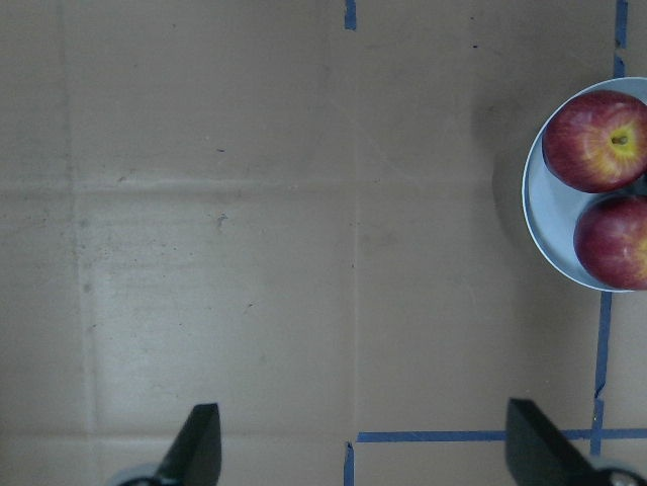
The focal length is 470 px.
Moving forward 600 mm along where it's aimed, does the hand stay short of the plate located at x=541, y=213? Reply YES or NO.
NO.
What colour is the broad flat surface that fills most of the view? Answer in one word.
Brown
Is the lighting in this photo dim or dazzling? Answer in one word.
Dim
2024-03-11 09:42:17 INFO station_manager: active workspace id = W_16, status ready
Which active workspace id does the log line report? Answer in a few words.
W_16
Move the jaws to point at the plate located at x=541, y=213: how far each way in mm?
Right: 176 mm, then up: 59 mm.
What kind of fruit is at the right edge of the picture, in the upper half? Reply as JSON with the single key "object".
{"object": "apple"}
